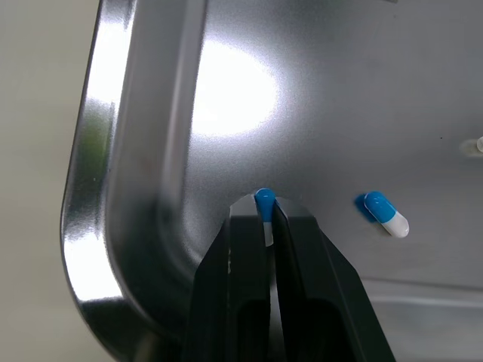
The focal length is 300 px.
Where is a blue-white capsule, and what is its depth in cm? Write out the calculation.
Location: (395, 222)
Endpoints: (368, 194), (406, 235)
Size in pixels = sqrt((406 - 368)^2 + (235 - 194)^2) = 56 px
Actual size: about 2.1 cm
Depth = focal length * actual size / size in pixels = 300 * 2.1 / 56 = 11.2 cm
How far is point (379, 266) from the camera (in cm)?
11.0
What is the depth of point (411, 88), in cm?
12.3
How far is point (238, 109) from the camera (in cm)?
11.1
